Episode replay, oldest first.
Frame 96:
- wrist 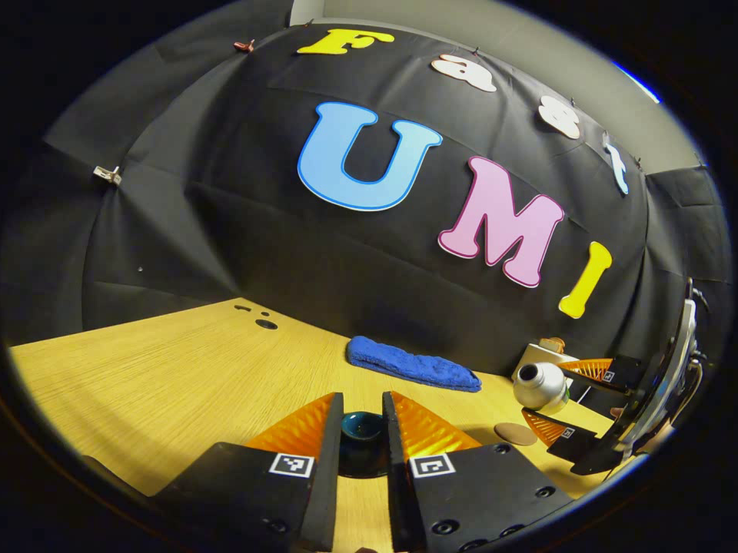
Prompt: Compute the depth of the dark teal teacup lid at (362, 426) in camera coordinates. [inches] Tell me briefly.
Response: About 4.4 in.

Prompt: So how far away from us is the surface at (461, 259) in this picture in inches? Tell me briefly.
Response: Looks like 24.8 in.

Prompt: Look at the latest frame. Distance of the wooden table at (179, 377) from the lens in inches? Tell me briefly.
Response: I'd estimate 8.1 in.

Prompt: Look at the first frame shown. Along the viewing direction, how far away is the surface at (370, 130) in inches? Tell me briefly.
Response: The camera is 22.5 in from the surface at (370, 130).

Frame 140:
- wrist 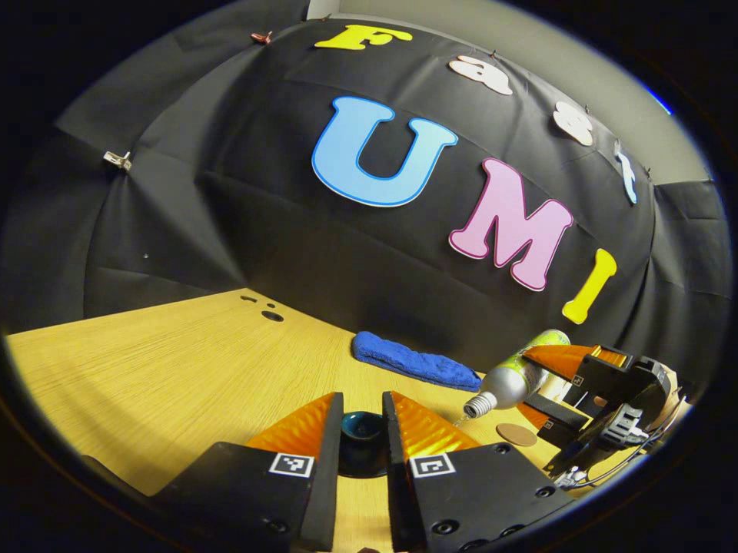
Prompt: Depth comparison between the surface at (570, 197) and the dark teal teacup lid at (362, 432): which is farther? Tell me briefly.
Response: The surface at (570, 197) is farther.

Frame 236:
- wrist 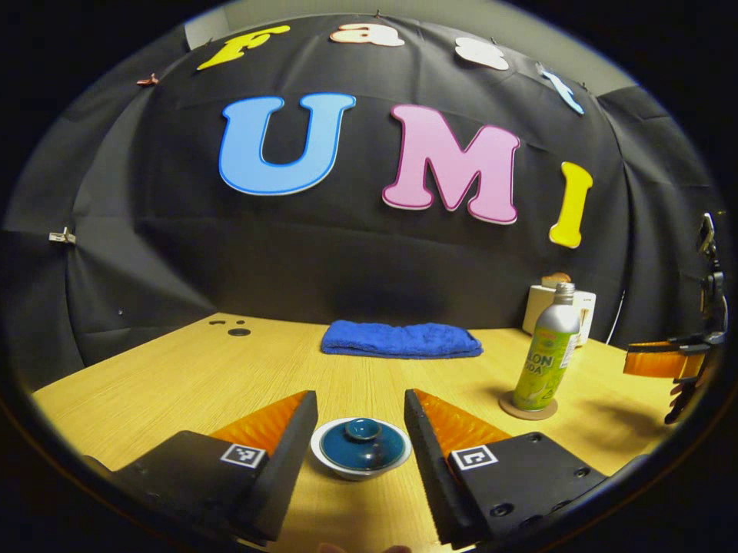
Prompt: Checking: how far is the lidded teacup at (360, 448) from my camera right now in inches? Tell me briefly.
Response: It's 5.3 in away.

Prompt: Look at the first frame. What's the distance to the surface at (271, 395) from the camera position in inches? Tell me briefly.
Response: It's 10.6 in away.

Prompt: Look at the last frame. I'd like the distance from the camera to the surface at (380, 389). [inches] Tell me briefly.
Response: 12.8 in, roughly.

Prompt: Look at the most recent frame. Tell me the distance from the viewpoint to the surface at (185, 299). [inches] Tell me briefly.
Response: 23.3 in.

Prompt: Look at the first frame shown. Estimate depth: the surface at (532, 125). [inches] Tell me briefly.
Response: Approximately 22.8 in.

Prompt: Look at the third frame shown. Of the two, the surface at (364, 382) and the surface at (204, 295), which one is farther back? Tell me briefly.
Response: It would be the surface at (204, 295).

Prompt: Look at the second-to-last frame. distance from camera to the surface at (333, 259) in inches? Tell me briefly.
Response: The depth is 25.3 in.

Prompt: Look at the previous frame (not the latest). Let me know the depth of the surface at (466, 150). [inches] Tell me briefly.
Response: Its depth is about 23.0 in.

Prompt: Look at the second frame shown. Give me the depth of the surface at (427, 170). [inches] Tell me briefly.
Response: The depth is 23.1 in.

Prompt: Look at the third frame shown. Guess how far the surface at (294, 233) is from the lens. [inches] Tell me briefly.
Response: 22.5 in from the camera.

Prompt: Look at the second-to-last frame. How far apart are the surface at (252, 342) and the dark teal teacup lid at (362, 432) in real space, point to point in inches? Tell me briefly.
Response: Around 13.2 in.

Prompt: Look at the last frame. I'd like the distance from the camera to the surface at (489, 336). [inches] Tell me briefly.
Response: 23.8 in or so.

